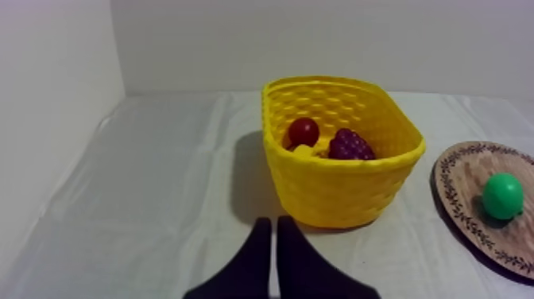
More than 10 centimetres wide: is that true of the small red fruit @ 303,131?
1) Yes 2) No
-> 2)
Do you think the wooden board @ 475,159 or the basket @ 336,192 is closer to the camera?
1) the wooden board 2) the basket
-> 2)
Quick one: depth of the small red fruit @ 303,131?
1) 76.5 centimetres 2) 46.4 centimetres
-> 2)
